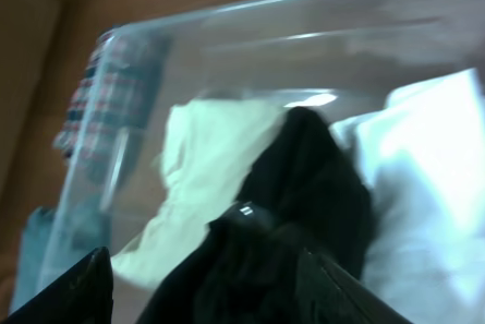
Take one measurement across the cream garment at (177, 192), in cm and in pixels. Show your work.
Physical span ≈ 18.7 cm
Edge pixels: (122, 276), (238, 100)
Span in pixels = √((238 - 122)² + (276 - 100)²) = 211 px
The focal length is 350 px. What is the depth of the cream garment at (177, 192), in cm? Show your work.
Depth = focal length · physical span / span in pixels = 350 · 18.7 / 211 = 31.0 cm
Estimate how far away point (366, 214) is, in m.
0.219
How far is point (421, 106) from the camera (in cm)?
23.9
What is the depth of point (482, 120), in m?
0.216
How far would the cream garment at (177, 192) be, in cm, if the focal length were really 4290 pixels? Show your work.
Depth = focal length · physical span / span in pixels = 4290 · 18.7 / 211 = 380.2 cm
